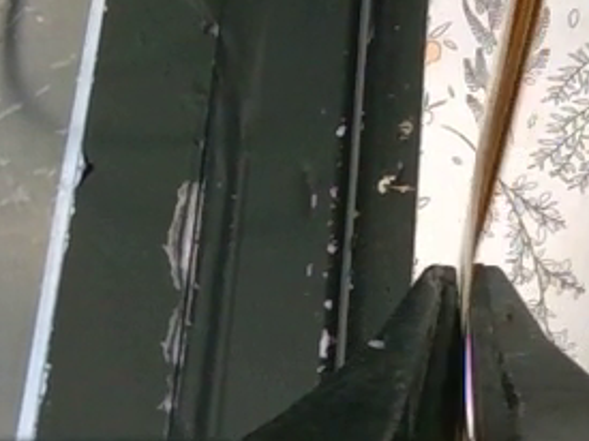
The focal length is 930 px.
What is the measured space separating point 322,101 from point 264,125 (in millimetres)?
27

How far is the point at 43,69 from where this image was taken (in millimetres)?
450

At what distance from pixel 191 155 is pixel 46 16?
0.368 feet

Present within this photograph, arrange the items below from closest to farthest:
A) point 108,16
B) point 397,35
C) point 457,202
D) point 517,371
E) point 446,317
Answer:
point 517,371
point 446,317
point 457,202
point 397,35
point 108,16

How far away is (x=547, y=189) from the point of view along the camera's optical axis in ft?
1.140

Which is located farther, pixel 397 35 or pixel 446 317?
pixel 397 35

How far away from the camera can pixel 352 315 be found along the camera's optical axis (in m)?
0.369

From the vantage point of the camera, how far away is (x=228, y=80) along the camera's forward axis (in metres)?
0.413

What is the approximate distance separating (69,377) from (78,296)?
33 millimetres

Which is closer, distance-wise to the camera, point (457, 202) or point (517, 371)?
point (517, 371)

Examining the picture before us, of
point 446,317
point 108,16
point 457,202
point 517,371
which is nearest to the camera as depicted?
point 517,371

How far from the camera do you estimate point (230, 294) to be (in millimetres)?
387

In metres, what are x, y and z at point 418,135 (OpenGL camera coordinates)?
(0.052, 0.035, -0.377)

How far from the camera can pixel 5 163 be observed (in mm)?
442

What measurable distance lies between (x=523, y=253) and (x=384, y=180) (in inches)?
2.60

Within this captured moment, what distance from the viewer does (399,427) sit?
0.084 metres

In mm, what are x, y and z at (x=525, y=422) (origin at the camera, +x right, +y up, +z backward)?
(21, -18, -82)

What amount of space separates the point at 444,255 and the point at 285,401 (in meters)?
0.082

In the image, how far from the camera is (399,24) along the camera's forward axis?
39.4 cm

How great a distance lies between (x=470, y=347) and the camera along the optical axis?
0.362ft

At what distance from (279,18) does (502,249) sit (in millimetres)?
146

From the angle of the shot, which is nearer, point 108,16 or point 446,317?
point 446,317

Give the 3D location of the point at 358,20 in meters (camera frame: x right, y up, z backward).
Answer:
(0.029, 0.087, -0.401)
